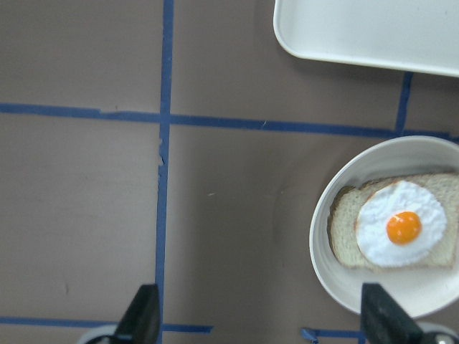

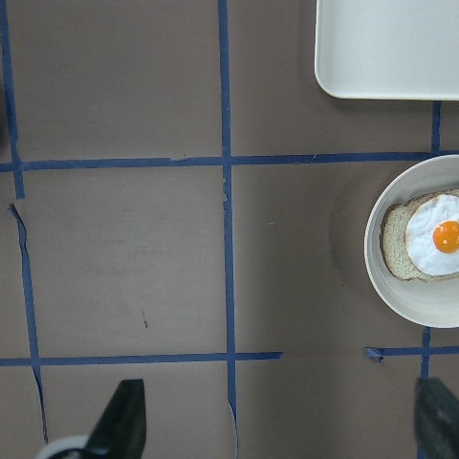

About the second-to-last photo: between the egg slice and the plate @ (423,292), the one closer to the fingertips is the egg slice.
